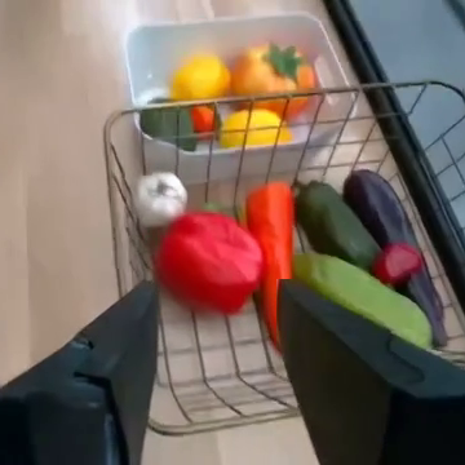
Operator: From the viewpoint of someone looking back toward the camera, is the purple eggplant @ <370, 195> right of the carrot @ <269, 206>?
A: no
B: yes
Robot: A
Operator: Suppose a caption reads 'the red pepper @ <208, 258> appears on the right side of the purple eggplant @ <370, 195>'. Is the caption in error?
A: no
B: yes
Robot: B
